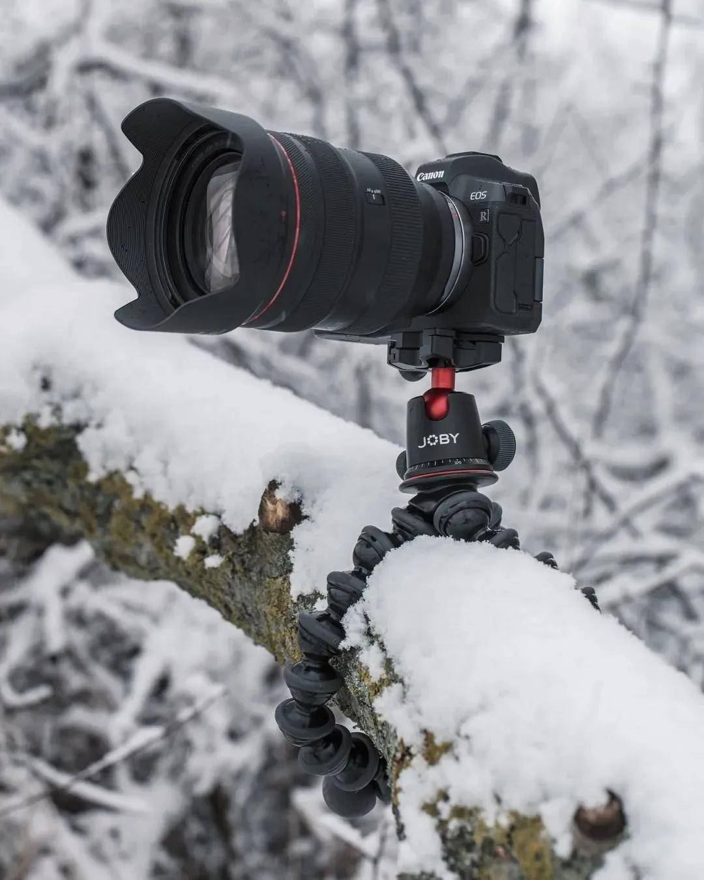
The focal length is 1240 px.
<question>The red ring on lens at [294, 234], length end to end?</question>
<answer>Approx. 3 inches</answer>
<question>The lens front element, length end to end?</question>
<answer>Approx. 3 inches</answer>
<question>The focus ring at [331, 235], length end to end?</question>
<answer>Approx. 4 inches</answer>
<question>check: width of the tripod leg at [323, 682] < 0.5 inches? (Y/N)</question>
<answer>N</answer>
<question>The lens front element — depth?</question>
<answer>Approx. 25 inches</answer>
